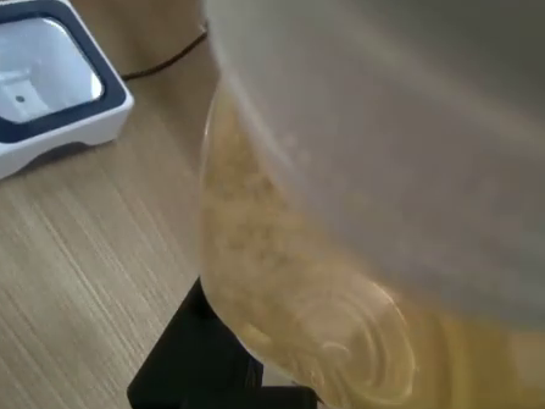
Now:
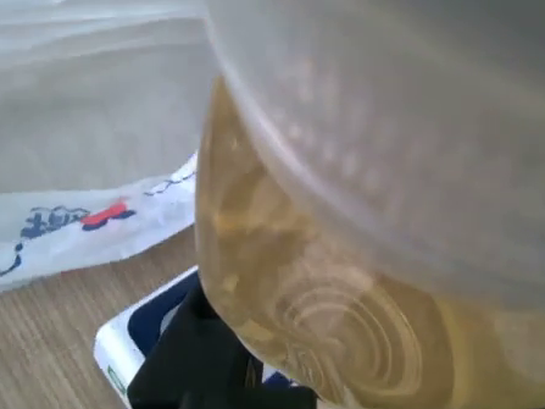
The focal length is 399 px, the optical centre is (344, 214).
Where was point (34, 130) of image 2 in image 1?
out of view
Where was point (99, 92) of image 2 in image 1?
out of view
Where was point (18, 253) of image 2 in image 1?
out of view
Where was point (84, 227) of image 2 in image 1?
out of view
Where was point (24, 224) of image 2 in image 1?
out of view
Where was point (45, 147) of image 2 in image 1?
out of view
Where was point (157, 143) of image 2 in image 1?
out of view
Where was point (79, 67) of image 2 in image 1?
out of view
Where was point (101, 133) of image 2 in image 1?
out of view
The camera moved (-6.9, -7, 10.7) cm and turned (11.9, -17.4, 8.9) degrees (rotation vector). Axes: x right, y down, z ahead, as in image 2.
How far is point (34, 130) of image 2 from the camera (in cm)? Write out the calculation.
In image 1: out of view, so can't triangulate
Depth ~ 29.5 cm
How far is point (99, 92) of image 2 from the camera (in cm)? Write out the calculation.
In image 1: out of view, so can't triangulate
Depth ~ 32.0 cm
